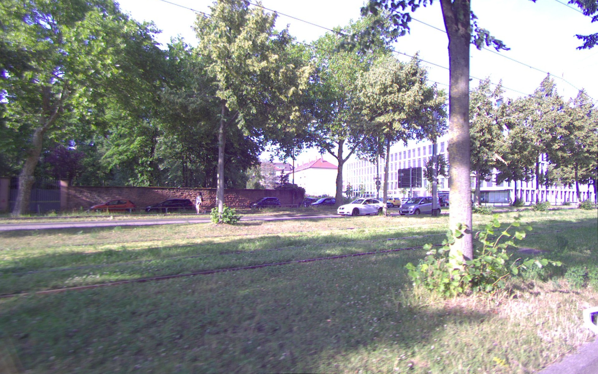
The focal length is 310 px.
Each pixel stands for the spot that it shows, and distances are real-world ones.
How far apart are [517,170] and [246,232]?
4953cm

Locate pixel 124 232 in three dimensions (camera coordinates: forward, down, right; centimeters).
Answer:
(1074, 146, -618)

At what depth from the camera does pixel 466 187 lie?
3903 millimetres

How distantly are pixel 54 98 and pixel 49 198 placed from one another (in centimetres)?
1506

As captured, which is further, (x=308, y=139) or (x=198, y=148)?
(x=198, y=148)

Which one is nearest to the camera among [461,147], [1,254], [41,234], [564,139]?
[461,147]

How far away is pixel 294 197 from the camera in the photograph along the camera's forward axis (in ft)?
146

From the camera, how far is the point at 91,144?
156 ft

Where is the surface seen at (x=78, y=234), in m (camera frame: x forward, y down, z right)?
(10.28, 1.45, -7.47)

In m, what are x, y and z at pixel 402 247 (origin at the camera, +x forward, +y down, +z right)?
(7.90, 1.45, 2.60)

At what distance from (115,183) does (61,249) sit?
108 ft

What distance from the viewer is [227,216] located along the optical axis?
43.9ft

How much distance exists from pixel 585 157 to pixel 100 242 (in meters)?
44.0

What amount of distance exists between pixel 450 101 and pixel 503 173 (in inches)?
2067

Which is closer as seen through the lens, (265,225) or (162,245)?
(162,245)

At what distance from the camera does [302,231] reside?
10843mm

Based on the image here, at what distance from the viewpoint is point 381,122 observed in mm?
17539

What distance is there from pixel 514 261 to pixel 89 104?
17499 millimetres

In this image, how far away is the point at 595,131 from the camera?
3167 centimetres

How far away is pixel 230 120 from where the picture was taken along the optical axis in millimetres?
13965

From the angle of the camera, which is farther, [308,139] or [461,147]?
[308,139]

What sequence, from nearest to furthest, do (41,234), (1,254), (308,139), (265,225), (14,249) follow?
(1,254) → (14,249) → (41,234) → (265,225) → (308,139)

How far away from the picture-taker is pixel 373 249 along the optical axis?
794 centimetres
